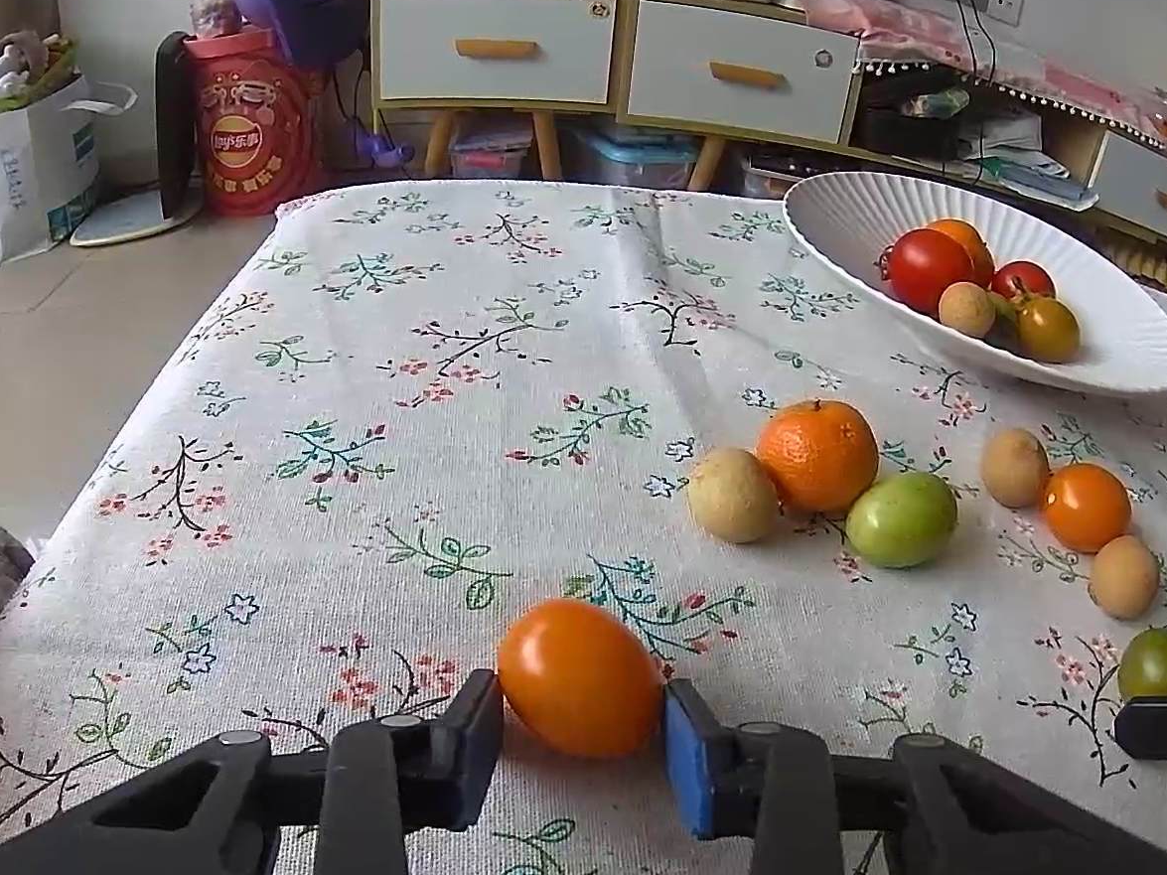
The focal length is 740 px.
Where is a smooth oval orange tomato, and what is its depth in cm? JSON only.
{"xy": [577, 677], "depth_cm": 13.9}
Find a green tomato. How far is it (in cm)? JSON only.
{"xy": [902, 520], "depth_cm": 19.5}
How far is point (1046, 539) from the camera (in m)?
0.223
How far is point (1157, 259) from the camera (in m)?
1.200
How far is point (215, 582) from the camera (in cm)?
18.4
